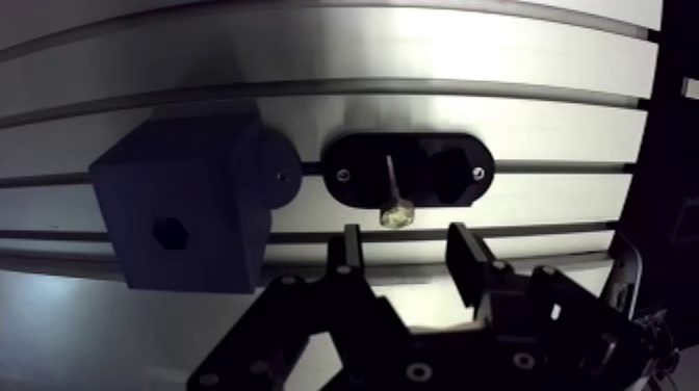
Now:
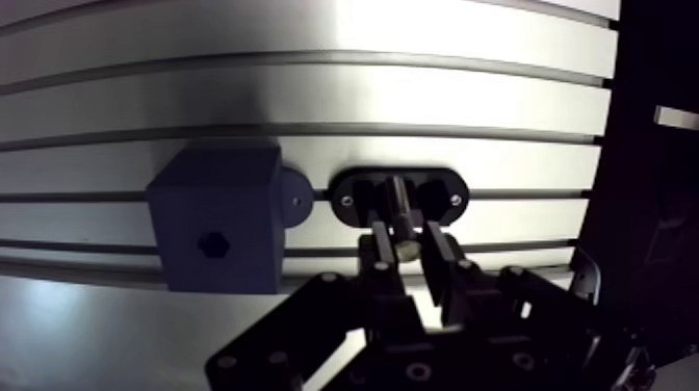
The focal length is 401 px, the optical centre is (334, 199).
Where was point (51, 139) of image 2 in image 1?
[14, 118]
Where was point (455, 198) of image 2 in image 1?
[477, 171]
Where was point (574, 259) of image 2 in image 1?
[614, 245]
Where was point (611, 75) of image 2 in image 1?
[658, 26]
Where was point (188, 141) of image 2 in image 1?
[153, 110]
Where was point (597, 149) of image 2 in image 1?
[643, 114]
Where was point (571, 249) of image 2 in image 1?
[610, 232]
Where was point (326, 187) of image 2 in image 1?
[318, 159]
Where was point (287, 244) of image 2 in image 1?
[273, 228]
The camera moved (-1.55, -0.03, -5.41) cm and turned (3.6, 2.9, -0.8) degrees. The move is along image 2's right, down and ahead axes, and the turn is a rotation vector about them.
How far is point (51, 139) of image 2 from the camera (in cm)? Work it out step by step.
Same point in image 1: (14, 118)
Lens distortion: too large to triangulate
Estimated depth ≈ 27.0 cm
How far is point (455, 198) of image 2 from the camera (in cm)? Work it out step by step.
Same point in image 1: (477, 171)
Lens distortion: small
Corrected for the turn = (477, 171) rotated by (-3.6, -2.9, 0.8) degrees = (454, 198)
Parallax in x = 454 - 455 = -1 px, too small to triangulate
Estimated depth ≈ 28.6 cm
